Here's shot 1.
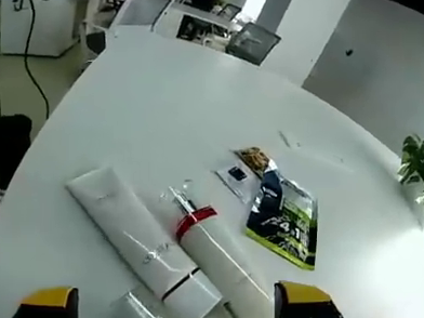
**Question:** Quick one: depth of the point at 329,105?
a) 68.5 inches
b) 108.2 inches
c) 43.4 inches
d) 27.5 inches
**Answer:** c)

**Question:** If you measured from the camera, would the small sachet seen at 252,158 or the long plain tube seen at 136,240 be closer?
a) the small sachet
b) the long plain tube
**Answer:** b)

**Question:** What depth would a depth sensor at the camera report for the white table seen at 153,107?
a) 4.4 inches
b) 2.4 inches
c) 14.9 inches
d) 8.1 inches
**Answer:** c)

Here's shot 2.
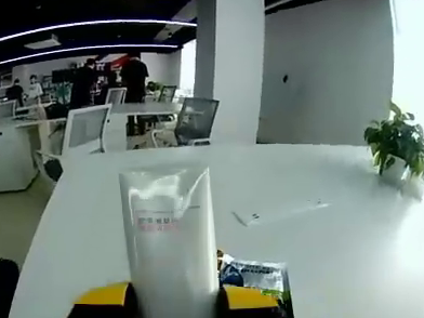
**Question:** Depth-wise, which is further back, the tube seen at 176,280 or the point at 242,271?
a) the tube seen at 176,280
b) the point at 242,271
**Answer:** b)

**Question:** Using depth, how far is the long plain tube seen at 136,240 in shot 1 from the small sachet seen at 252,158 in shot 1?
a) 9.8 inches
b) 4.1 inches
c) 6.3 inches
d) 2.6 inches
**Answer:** a)

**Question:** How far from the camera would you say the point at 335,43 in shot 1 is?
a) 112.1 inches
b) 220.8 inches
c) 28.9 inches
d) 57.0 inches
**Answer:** a)

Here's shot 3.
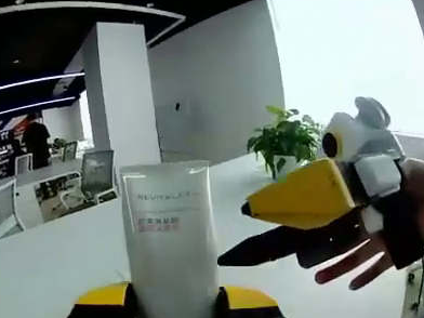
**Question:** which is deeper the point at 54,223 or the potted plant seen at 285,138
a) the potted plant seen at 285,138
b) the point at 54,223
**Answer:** a)

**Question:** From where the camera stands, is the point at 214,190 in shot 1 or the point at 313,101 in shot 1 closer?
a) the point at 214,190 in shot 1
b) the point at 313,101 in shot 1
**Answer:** a)

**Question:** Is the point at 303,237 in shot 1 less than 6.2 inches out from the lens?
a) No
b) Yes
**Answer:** a)

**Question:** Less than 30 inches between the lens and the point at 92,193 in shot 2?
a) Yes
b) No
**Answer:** a)

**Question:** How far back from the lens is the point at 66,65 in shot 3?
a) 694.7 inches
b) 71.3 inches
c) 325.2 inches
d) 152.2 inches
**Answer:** d)

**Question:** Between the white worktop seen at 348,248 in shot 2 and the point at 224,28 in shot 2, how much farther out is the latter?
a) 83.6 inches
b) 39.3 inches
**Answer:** a)

